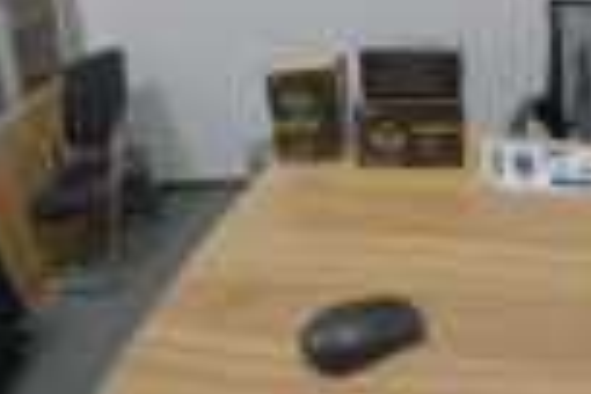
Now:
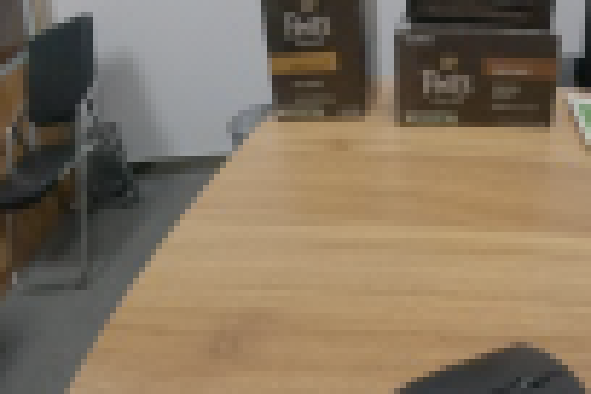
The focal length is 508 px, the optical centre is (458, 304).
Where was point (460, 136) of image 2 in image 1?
[400, 175]
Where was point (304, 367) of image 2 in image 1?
[280, 308]
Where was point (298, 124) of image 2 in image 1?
[292, 168]
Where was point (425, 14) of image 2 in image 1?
[374, 92]
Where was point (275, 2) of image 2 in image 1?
[274, 85]
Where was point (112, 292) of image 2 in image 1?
[142, 296]
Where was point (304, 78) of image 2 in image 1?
[295, 136]
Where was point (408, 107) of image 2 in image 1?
[366, 155]
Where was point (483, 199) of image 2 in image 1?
[401, 219]
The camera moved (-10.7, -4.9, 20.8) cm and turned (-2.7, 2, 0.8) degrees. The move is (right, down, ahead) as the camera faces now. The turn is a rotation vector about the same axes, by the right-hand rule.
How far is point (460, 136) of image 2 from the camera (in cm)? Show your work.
In image 1: (400, 175)
Lens distortion: too large to triangulate
Estimated depth ≈ 44.3 cm
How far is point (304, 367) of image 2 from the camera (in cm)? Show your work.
In image 1: (280, 308)
Lens distortion: too large to triangulate
Estimated depth ≈ 25.6 cm
